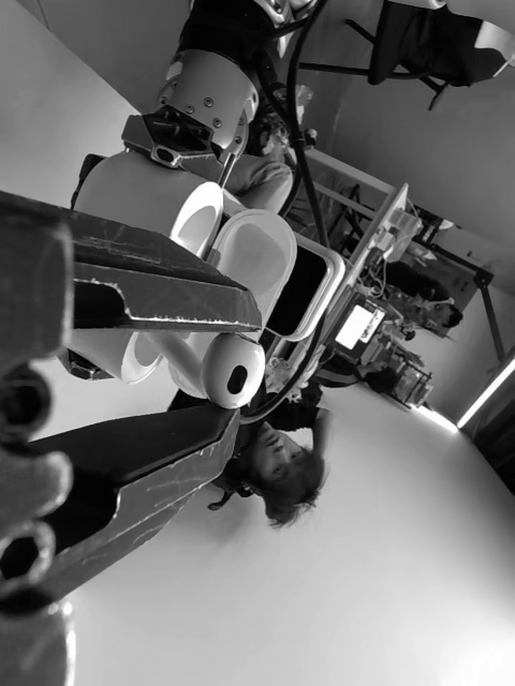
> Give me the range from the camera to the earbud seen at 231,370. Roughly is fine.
~99 millimeters
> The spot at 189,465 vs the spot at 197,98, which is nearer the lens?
the spot at 189,465
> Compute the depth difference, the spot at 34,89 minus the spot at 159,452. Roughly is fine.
~189 millimeters
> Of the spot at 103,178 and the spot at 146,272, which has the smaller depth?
the spot at 146,272
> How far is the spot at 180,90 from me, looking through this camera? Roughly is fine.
~239 millimeters
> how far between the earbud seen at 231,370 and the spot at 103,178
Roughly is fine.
~102 millimeters
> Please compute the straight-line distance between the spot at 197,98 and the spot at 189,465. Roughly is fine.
~232 millimeters
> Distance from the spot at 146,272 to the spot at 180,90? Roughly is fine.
~224 millimeters
